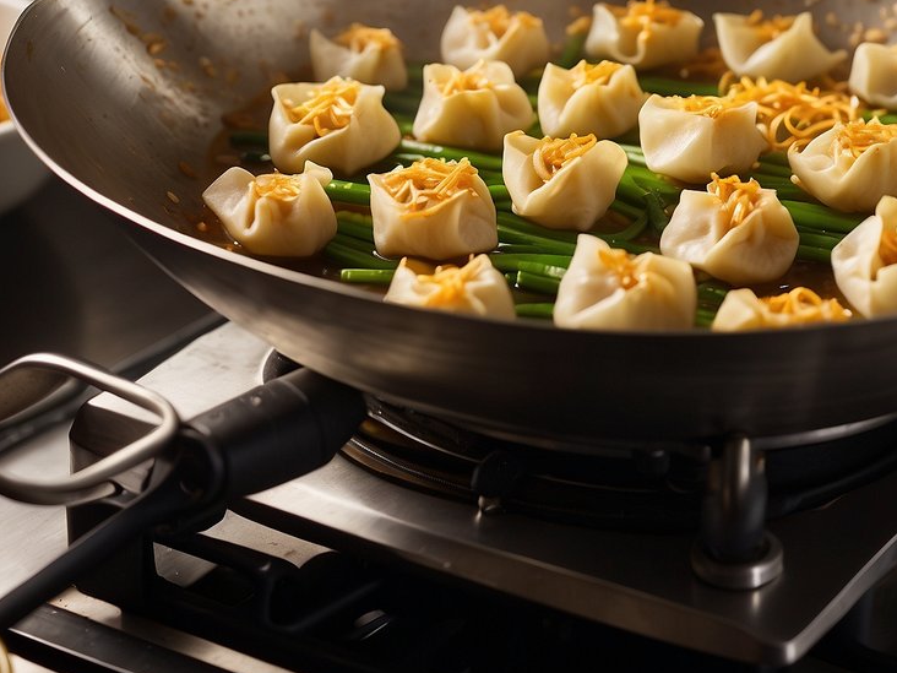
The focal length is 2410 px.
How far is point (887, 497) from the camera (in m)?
0.71
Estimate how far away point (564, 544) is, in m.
0.69
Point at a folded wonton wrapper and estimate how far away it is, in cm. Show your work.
Position in the image: (624, 291)
Edges: (559, 286), (696, 296)
Size in pixels = √((696 − 559)² + (296 − 286)²) = 137 px
Physical size ≈ 4.3 cm
Depth = focal length × physical size ÷ size in pixels = 2410 × 4.3 ÷ 137 = 75.6 cm
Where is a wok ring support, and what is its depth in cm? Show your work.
Position in the image: (738, 522)
Edges: (735, 589), (738, 434)
Size in pixels = √((738 − 735)² + (589 − 434)²) = 155 px
Physical size ≈ 4.3 cm
Depth = focal length × physical size ÷ size in pixels = 2410 × 4.3 ÷ 155 = 66.9 cm
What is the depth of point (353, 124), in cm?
88.7
